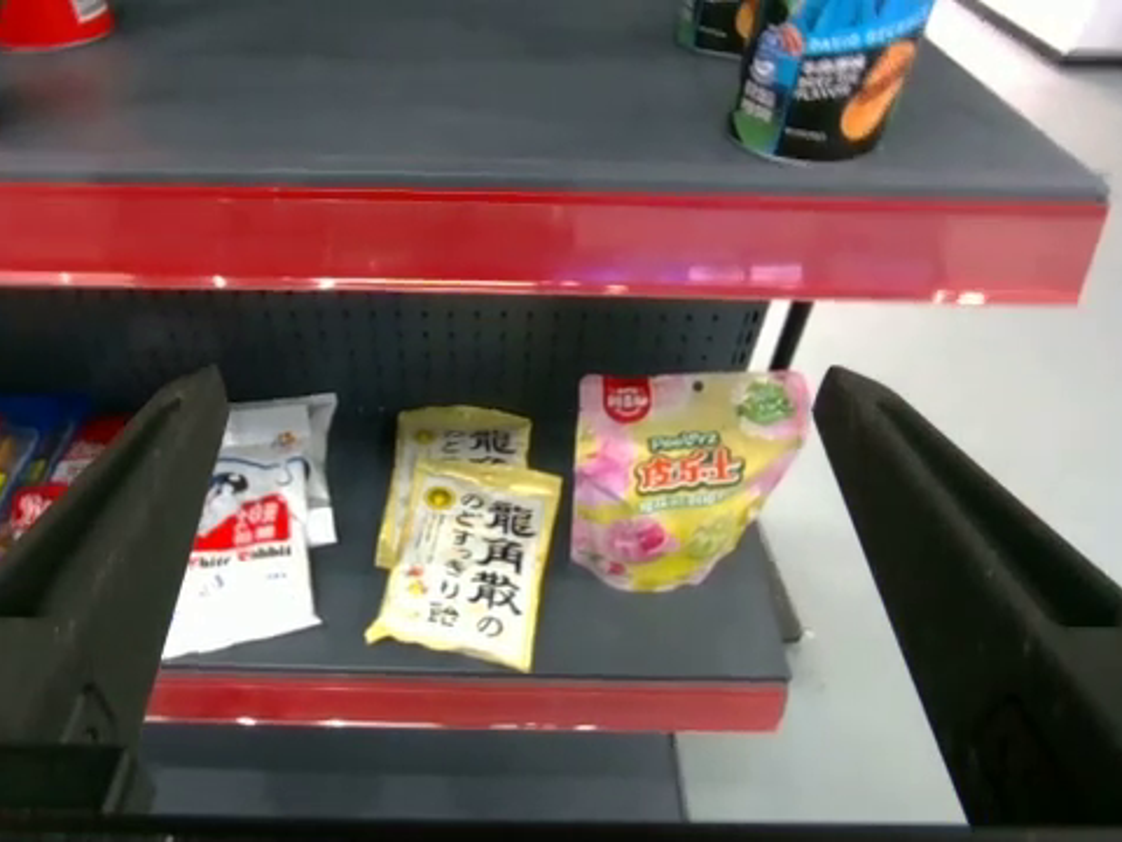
What's the actual width across the yellow pouch at pixel (x=463, y=592)?
12.0 cm
What's the depth of the yellow pouch at pixel (x=463, y=592) in this frame?
63.0 cm
